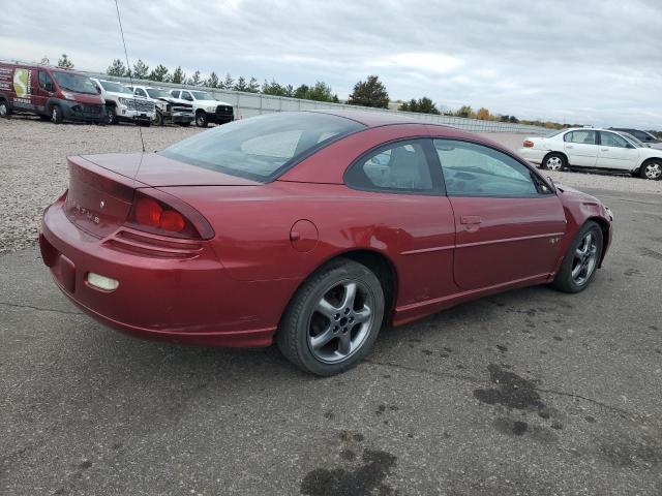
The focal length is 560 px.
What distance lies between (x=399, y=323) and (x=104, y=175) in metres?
1.82

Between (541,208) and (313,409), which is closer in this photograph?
(313,409)

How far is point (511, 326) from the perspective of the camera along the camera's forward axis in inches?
154

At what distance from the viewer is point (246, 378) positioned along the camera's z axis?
9.75ft

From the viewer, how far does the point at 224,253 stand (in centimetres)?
246

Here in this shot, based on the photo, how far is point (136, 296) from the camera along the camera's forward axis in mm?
2404

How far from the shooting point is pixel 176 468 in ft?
7.33

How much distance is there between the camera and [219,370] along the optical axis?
3047mm

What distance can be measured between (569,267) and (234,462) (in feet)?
10.9

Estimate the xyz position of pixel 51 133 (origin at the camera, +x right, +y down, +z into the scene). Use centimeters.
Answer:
(-802, -328, 1609)

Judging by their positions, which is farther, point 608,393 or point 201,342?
point 608,393

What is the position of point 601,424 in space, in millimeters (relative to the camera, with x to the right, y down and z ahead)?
(1319, 860, 2736)

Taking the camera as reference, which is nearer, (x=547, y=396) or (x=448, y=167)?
(x=547, y=396)

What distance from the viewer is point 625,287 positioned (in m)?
5.00

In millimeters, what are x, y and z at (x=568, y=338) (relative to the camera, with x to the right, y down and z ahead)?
(1590, 606, 3760)

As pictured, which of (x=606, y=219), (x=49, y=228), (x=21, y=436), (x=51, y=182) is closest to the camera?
(x=21, y=436)

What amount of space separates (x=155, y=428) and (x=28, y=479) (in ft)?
1.72

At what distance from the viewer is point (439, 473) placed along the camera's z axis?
2.30 metres

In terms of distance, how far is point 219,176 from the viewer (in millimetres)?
2850

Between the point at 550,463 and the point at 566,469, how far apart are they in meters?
0.06

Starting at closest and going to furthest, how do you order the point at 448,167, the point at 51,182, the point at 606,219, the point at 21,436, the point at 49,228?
1. the point at 21,436
2. the point at 49,228
3. the point at 448,167
4. the point at 606,219
5. the point at 51,182

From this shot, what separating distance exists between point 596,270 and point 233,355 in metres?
3.56

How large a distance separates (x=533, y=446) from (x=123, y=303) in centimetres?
192
